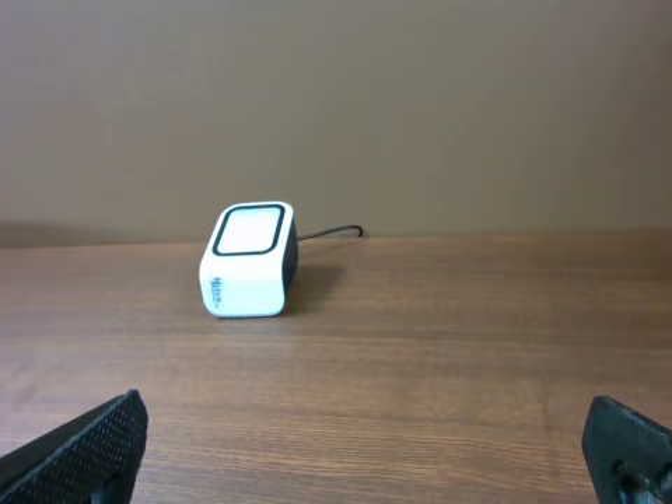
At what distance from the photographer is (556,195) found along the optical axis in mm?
569

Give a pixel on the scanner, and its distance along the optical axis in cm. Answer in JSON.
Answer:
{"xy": [249, 262], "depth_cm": 47.5}

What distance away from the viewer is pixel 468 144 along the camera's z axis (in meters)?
0.564

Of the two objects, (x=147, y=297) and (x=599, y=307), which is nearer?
(x=599, y=307)

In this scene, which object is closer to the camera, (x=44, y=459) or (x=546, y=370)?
(x=44, y=459)

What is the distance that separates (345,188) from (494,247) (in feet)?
0.703

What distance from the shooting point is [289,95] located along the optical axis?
0.585m

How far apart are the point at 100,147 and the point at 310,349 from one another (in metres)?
0.468

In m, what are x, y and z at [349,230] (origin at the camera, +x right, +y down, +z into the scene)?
(0.020, -0.031, 0.652)

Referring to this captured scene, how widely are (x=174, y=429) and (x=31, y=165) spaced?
557 millimetres

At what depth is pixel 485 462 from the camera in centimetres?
29.2

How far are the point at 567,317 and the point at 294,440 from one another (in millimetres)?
276

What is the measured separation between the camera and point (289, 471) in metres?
0.309

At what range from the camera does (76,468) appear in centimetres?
7.6

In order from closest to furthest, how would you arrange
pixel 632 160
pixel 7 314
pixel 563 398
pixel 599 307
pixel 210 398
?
pixel 563 398
pixel 210 398
pixel 599 307
pixel 632 160
pixel 7 314

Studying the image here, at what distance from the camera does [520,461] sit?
289 mm

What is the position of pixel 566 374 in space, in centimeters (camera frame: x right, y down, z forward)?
(18.6, 9.9, 35.3)

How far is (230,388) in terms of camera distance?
0.394 m
